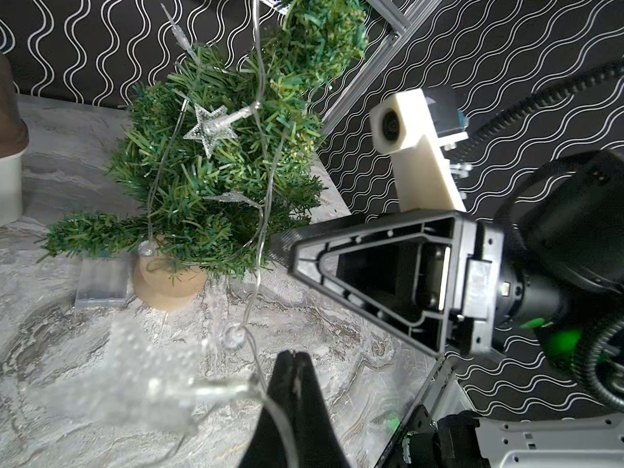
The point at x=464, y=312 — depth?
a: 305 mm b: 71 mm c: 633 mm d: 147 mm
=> d
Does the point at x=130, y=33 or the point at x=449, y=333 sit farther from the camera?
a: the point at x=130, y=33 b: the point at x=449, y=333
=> a
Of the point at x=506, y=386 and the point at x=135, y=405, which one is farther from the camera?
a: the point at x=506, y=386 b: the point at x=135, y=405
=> a
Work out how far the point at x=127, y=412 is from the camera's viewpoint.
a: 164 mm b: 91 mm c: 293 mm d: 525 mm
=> c
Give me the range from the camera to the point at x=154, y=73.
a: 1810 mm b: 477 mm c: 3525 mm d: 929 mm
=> b
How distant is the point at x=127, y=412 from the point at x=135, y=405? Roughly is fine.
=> 8 mm
